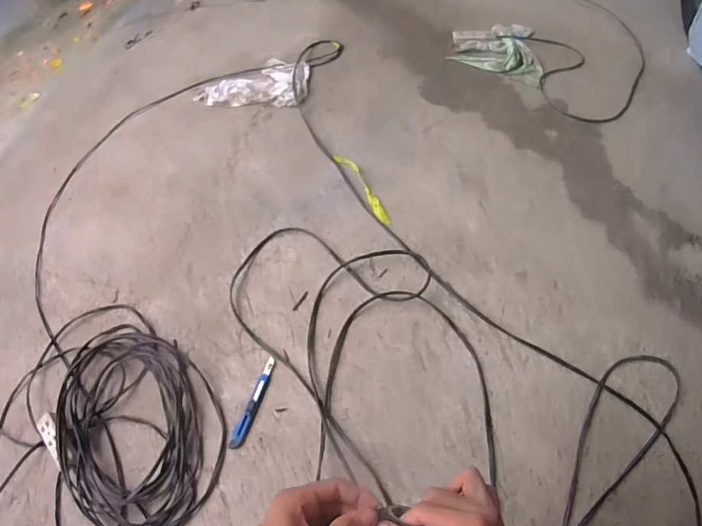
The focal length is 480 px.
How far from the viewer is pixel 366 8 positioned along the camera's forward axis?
1273 mm

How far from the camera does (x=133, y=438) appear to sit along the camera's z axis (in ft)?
2.236

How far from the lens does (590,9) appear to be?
121.0cm

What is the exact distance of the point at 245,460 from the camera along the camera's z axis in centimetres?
65.1

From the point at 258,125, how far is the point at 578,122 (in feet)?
2.407

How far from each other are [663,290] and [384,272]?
0.524 metres

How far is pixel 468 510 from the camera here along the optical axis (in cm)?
31.2

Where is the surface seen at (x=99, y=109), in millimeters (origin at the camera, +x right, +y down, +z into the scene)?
(-773, -511, 1295)

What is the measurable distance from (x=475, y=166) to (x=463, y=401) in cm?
47.7

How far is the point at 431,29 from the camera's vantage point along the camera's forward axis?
46.60 inches

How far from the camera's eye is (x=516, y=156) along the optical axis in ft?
3.050

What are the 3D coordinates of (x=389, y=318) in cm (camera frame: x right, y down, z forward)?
(6.2, 8.9, 76.2)

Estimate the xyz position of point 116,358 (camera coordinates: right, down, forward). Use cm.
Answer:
(-41.2, 16.2, 75.3)

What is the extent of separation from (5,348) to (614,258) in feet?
4.113

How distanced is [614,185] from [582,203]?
0.322ft

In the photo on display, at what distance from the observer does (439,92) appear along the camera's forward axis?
3.426 feet

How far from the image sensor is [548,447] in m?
0.620
